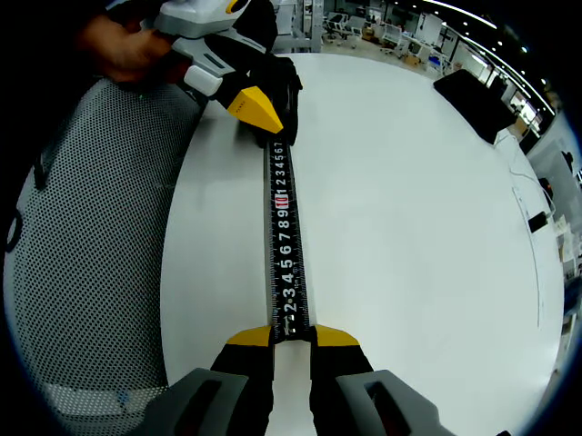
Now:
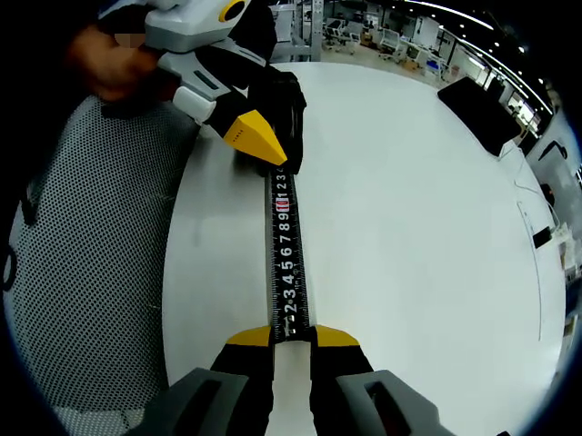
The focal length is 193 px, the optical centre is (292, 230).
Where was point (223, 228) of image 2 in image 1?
[224, 195]
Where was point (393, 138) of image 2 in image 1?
[387, 121]
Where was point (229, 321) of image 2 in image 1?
[226, 280]
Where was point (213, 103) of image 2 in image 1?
[220, 79]
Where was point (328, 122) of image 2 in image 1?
[325, 105]
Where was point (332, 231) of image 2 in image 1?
[326, 197]
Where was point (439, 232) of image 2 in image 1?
[431, 206]
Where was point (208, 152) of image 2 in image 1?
[212, 129]
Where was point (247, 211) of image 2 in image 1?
[247, 180]
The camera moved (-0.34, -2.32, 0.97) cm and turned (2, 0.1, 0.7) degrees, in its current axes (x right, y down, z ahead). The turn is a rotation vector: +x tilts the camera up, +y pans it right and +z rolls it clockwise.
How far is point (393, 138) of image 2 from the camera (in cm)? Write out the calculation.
In image 1: (387, 121)
Lens distortion: too large to triangulate
Estimated depth ≈ 20.6 cm
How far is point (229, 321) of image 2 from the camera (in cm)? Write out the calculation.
In image 1: (226, 280)
Lens distortion: too large to triangulate
Estimated depth ≈ 12.4 cm
